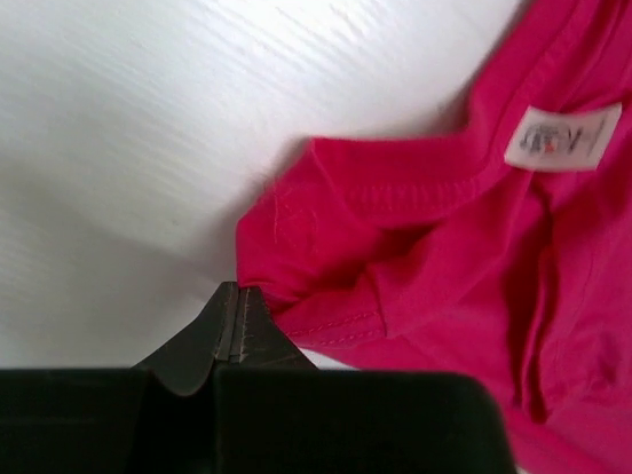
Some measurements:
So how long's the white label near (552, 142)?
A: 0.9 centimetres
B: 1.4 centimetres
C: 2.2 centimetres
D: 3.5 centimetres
D: 3.5 centimetres
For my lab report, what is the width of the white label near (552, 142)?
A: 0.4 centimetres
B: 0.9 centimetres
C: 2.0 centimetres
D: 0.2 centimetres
C: 2.0 centimetres
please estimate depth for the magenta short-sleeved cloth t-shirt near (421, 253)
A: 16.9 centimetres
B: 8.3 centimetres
A: 16.9 centimetres
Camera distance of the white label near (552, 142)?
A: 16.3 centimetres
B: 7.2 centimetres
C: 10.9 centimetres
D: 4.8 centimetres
A: 16.3 centimetres
